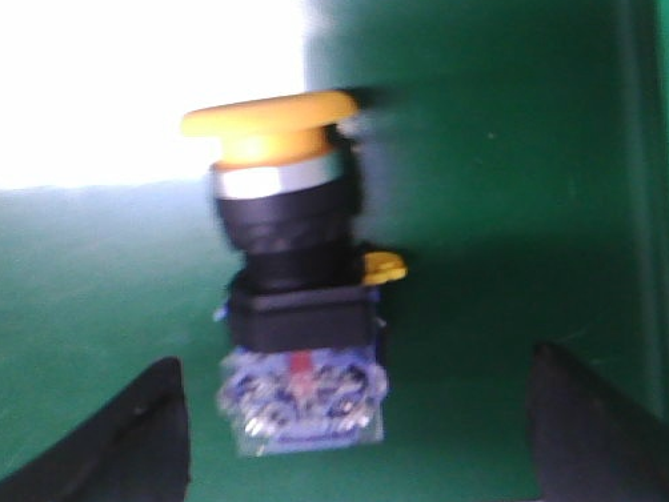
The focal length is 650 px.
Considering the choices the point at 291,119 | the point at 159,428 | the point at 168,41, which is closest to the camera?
the point at 159,428

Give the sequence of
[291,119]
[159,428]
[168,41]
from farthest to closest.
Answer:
[168,41] > [291,119] > [159,428]

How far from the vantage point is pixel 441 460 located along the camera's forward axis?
168 millimetres

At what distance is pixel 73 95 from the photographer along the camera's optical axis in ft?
0.518

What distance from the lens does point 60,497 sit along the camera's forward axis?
0.247 feet

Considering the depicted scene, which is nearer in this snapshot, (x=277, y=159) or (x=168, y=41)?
(x=277, y=159)

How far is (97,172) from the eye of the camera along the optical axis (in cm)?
15.9

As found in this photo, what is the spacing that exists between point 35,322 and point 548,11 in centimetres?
14.3

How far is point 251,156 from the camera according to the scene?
0.135 meters

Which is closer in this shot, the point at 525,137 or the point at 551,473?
the point at 551,473

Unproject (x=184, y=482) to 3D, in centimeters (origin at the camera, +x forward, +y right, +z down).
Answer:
(11.3, -2.5, 3.9)

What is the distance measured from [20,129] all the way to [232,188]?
0.061 m

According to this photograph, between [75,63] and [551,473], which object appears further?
[75,63]

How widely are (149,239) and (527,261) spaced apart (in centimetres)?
9.1

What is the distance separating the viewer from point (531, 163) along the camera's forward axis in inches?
5.91

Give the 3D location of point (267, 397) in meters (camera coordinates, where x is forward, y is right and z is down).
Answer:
(0.153, -0.015, 0.034)

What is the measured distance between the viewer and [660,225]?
15.5 centimetres

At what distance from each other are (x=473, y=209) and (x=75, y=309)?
0.331ft

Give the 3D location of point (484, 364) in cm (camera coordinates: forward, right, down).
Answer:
(16.2, 3.7, 2.8)

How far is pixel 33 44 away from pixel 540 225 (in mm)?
128

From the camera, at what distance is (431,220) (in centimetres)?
15.4

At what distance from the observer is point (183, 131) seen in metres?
0.139

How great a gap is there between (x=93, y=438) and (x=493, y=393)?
0.104 meters
